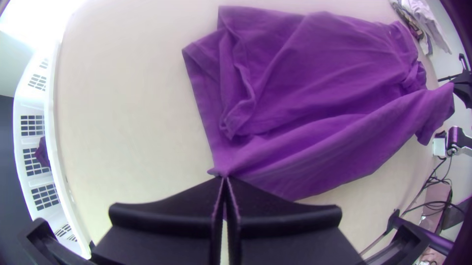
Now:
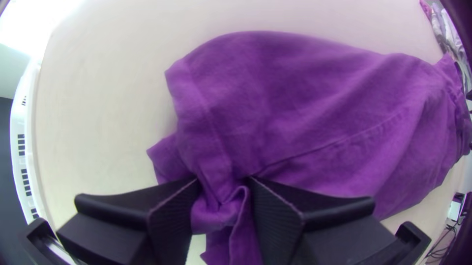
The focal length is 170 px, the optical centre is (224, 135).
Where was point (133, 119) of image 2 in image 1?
[168, 40]
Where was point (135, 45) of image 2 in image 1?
[166, 7]
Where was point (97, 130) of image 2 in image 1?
[137, 52]
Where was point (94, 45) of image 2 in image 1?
[129, 10]
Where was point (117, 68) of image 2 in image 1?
[154, 19]
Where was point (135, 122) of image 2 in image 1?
[170, 42]
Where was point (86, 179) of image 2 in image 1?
[120, 89]
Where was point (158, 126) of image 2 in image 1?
[185, 41]
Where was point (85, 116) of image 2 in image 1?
[126, 47]
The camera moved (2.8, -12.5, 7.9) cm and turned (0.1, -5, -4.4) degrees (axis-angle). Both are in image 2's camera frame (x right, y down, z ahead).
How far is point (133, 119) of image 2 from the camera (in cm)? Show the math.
Match in image 1: (168, 40)
Lens distortion: too large to triangulate
Estimated depth ≈ 13.1 cm
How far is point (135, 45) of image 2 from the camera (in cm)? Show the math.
Match in image 1: (166, 7)
Lens distortion: too large to triangulate
Estimated depth ≈ 13.3 cm
